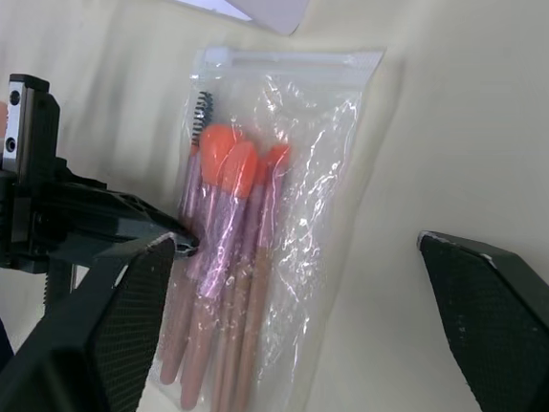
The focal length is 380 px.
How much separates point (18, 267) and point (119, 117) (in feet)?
0.312

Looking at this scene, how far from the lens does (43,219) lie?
0.154m

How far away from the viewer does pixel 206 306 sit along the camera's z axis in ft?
0.488

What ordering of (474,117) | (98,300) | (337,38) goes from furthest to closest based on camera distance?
(337,38) → (474,117) → (98,300)

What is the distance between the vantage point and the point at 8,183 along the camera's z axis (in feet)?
0.471

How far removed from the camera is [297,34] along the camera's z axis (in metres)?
0.134

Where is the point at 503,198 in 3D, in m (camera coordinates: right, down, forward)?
(0.057, -0.002, 0.093)

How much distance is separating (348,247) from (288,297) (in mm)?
29

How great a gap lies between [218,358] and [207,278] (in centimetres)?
3.2

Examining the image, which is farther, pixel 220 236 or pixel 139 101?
pixel 139 101

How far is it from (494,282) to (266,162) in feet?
0.274

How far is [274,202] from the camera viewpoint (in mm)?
134

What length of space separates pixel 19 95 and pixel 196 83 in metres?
0.071

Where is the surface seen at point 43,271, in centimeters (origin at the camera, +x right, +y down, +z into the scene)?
(-10.1, 2.8, 16.0)

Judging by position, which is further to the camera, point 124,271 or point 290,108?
point 290,108

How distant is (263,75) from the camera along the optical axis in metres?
0.143

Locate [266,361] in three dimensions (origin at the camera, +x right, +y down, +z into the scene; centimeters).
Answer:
(-0.3, 5.5, 13.3)

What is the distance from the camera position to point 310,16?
5.20 inches

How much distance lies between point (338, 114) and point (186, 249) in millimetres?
77

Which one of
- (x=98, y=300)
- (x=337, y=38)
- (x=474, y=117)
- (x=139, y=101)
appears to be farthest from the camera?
(x=139, y=101)

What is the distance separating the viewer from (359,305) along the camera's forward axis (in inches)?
4.47

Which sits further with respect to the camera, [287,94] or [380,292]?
[287,94]

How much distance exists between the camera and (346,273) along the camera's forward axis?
117mm
